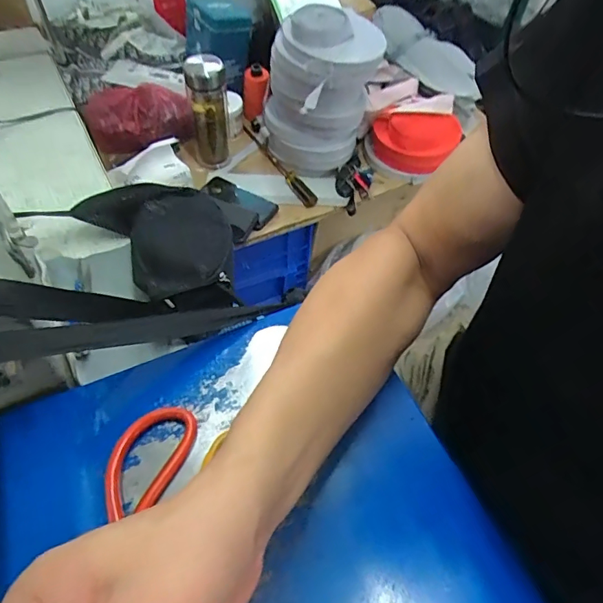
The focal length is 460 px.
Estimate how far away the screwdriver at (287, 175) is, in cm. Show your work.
Opposite edges: (246, 123), (314, 206)
Actual size across the view ≈ 24.0 cm
Apparent size = √((314 − 246)² + (206 − 123)²) = 107 px
Depth = focal length × actual size ÷ apparent size = 460 × 24.0 ÷ 107 = 103.2 cm
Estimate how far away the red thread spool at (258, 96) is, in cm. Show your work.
Opposite edges: (256, 63), (256, 118)
Actual size across the view ≈ 12.9 cm
Apparent size = 118 − 63 = 55 px
Depth = focal length × actual size ÷ apparent size = 460 × 12.9 ÷ 55 = 107.9 cm
